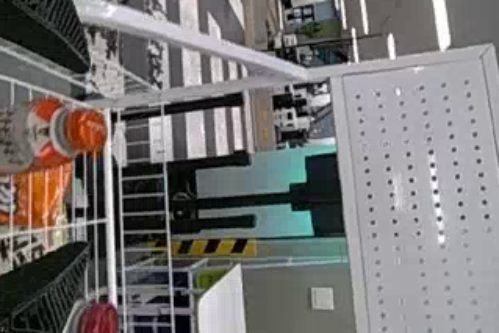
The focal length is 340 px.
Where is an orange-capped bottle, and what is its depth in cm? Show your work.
Pixel: (22, 138)
Endpoints: (22, 105), (36, 169)
Span in the image = √((36 − 22)² + (169 − 105)²) = 66 px
Real span ≈ 5.6 cm
Depth = focal length × real span ÷ span in the image = 340 × 5.6 ÷ 66 = 28.8 cm
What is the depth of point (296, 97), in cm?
944.2
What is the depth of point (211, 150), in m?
4.050
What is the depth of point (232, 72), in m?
5.549
